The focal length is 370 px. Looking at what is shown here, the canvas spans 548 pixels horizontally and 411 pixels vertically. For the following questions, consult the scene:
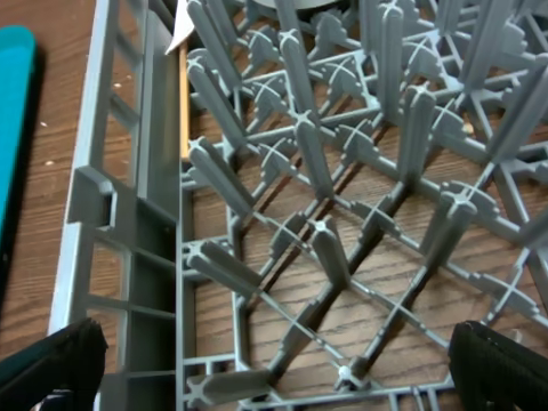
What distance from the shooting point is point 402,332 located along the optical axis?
0.200 metres

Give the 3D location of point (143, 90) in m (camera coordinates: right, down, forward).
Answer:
(-0.086, -0.076, 0.244)

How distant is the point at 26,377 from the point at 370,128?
0.740 ft

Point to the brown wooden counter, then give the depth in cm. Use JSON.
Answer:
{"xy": [428, 338], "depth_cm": 19.6}

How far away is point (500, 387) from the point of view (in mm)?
76

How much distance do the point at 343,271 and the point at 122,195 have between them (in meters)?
0.123

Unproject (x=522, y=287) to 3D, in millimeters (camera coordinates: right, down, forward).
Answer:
(131, 43, 192)

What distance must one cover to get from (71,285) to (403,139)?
166 mm

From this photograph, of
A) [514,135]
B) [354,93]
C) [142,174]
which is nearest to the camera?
[514,135]

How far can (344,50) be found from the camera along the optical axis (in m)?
0.283

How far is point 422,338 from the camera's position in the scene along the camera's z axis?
197 millimetres

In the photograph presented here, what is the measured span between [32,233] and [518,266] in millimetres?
341

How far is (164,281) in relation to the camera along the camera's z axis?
227 mm

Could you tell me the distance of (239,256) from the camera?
241mm

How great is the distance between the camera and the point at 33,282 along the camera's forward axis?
28.3cm

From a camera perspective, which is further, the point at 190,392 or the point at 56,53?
the point at 56,53

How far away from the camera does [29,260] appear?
0.292 m

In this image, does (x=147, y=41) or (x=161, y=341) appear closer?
(x=161, y=341)
